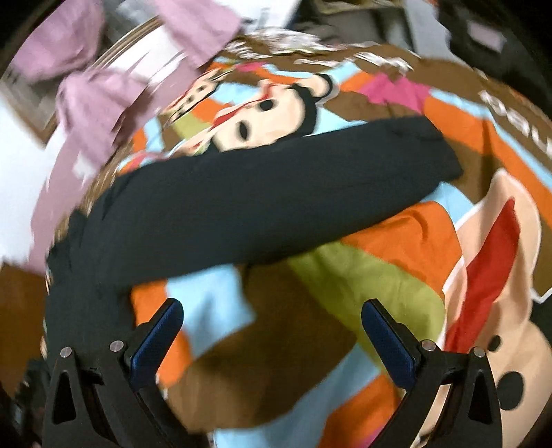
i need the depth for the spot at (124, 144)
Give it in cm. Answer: 81.5 centimetres
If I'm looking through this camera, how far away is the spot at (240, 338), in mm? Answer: 129 millimetres
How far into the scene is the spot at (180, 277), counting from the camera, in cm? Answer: 15.8 centimetres
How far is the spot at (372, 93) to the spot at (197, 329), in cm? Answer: 38.9 centimetres
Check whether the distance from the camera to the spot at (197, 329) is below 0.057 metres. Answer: No
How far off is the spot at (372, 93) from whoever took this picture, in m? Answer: 0.255 metres
